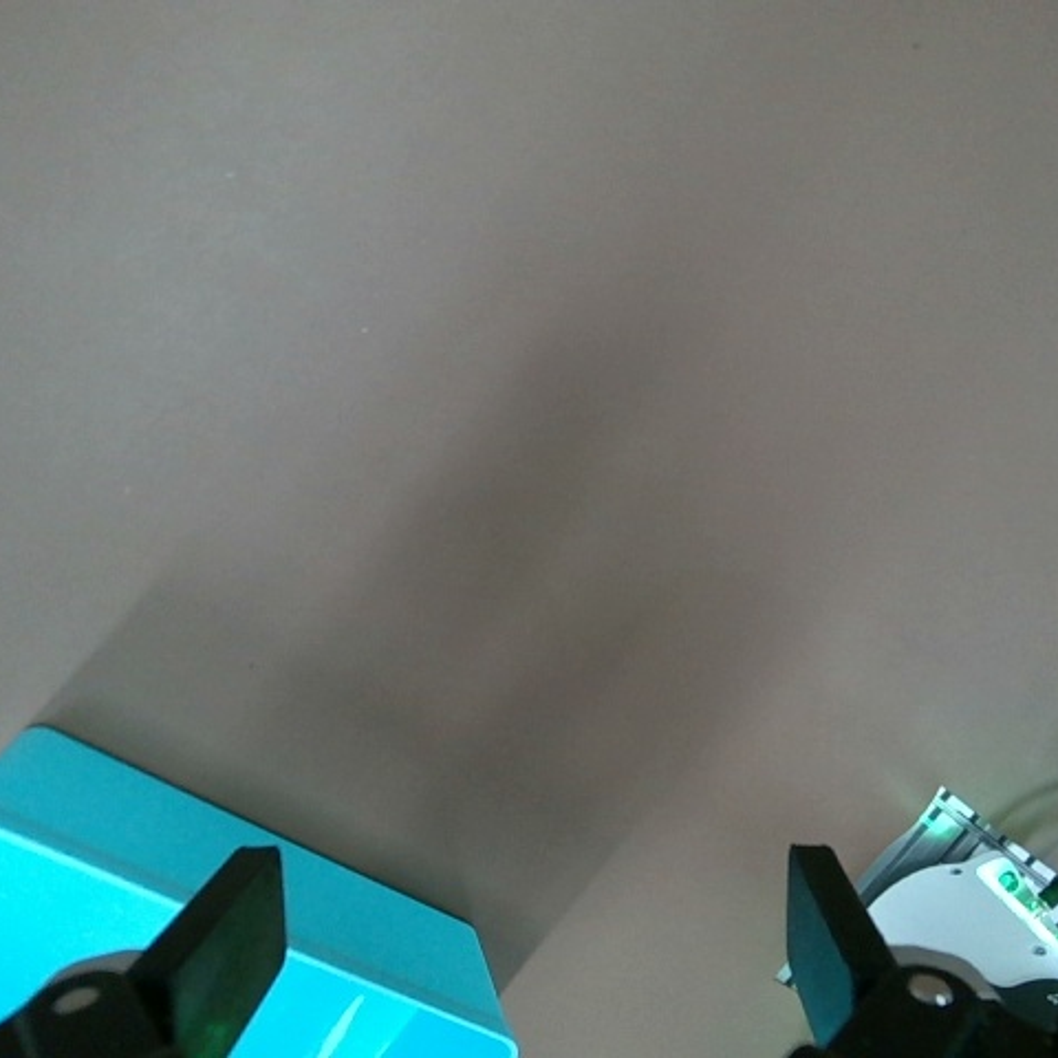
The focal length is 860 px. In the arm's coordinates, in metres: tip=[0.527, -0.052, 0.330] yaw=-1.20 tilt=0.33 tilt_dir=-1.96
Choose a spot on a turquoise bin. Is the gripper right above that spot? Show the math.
Turquoise bin: pixel (67, 854)
Where the gripper would land: (427, 471)
Offset right in the image ≈ -0.180 m
Offset up in the image ≈ -0.142 m
Image right, in the arm's axes = (cos(yaw), sin(yaw)) = (cos(-1.20), sin(-1.20)) = (0.362, -0.932)
Image up, in the arm's axes = (-sin(yaw), cos(yaw)) = (0.932, 0.362)
Move = offset right × image right + offset up × image up = -0.180 × (0.362, -0.932) + (-0.142) × (0.932, 0.362) = (-0.198, 0.116) m
Goal = tip + move = (0.527, -0.052) + (-0.198, 0.116) = (0.329, 0.064) m
Length of the move = √((-0.198)² + 0.116²) = 0.229 m
Lined up (within 0.02 m)? 0.229 ≥ 0.02, so no
